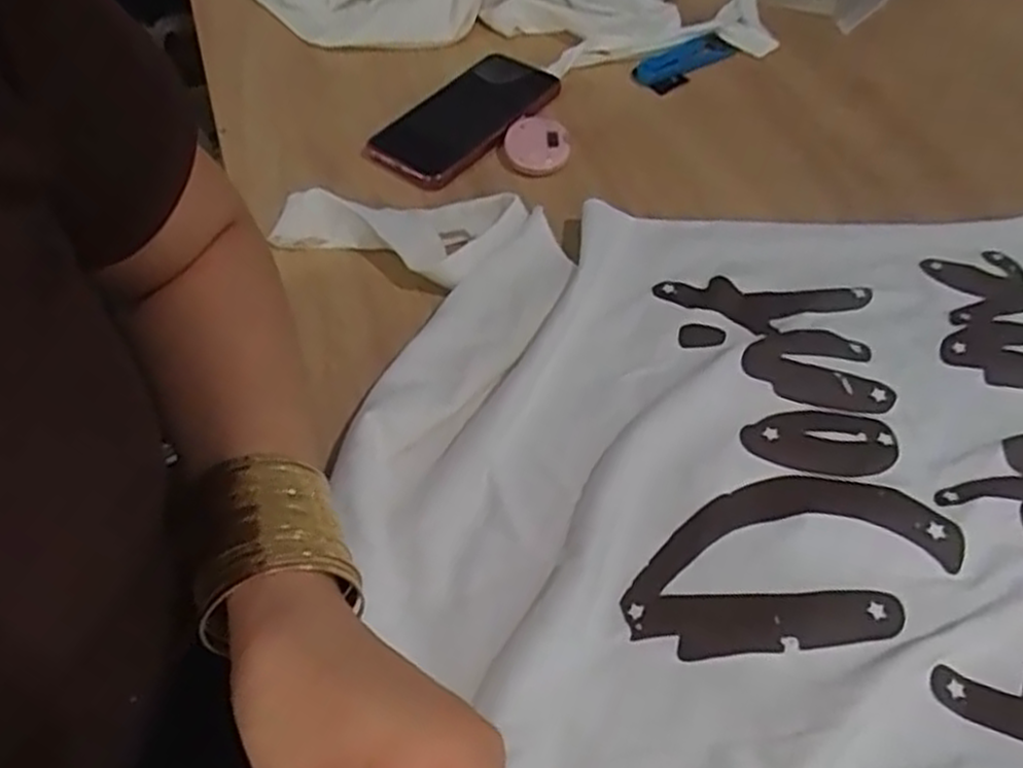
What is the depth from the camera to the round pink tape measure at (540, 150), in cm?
62.7
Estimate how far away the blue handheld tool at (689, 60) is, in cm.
70.1
